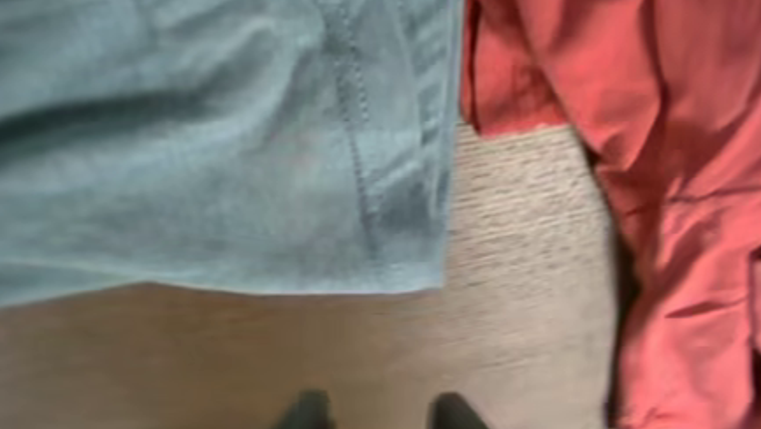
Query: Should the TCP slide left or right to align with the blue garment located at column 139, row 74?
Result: left
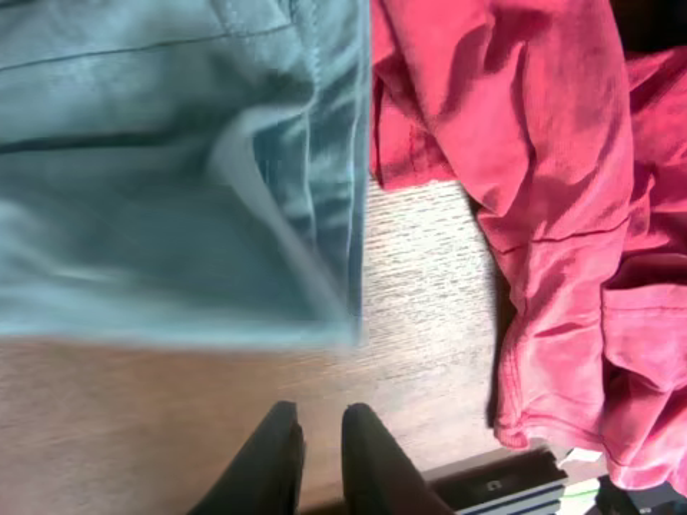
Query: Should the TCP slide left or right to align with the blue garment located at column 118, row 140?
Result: left
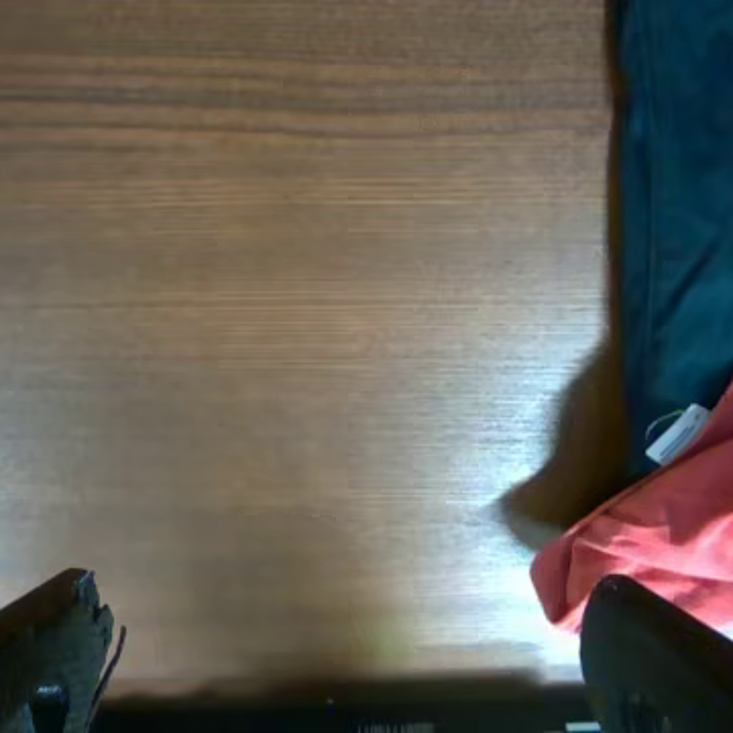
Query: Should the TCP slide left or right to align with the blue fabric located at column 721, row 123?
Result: right
